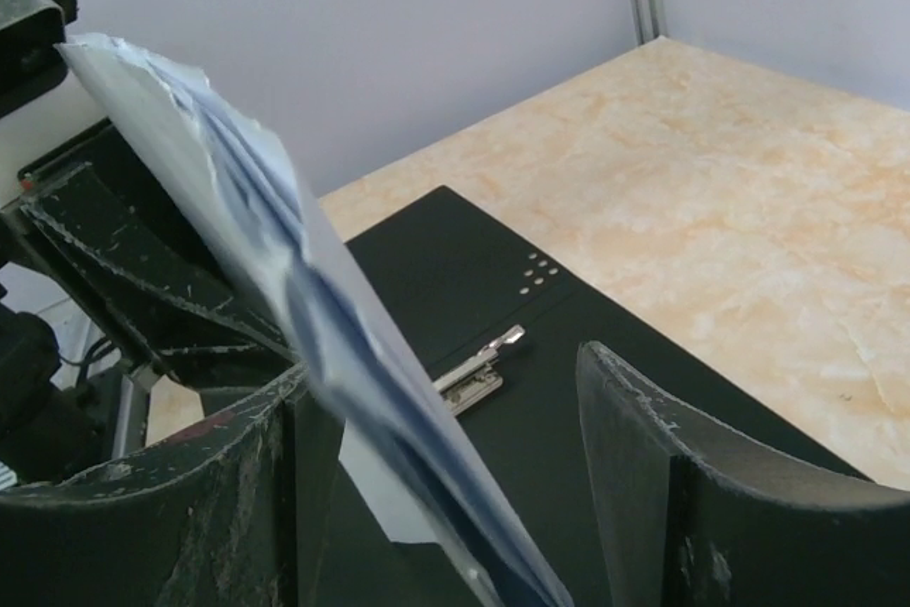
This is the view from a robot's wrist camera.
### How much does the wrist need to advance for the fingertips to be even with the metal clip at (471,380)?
5.7in

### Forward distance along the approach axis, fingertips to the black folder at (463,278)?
10.3in

